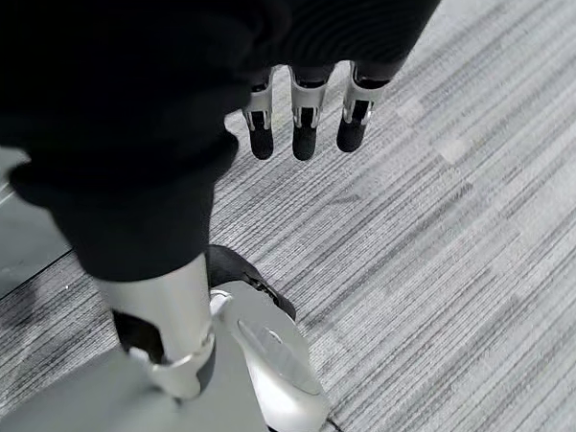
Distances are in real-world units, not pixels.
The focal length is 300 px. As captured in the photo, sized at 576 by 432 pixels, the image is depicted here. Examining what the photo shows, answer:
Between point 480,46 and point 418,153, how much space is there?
0.822 ft

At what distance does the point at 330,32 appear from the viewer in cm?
7.1

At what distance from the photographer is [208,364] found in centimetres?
11.1

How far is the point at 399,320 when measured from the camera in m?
0.471

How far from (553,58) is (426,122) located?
0.910 ft

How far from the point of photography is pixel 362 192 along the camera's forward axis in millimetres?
516

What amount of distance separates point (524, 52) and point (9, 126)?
30.52 inches

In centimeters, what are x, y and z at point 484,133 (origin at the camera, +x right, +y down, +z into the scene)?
(33.9, -14.2, 54.3)

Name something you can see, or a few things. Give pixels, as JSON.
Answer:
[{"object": "striped grey floor", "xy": [445, 176]}]

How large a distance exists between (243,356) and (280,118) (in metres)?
0.458

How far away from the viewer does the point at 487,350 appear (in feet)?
1.525

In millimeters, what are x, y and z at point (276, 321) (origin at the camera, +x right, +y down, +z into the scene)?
(-10, 87, 246)

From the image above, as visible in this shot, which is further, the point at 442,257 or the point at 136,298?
the point at 442,257

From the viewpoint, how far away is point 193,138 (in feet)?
0.184

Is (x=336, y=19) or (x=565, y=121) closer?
(x=336, y=19)

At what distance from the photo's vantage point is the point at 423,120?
54.9 cm

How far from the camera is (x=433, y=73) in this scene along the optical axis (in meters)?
0.571

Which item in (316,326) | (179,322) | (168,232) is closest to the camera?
(168,232)
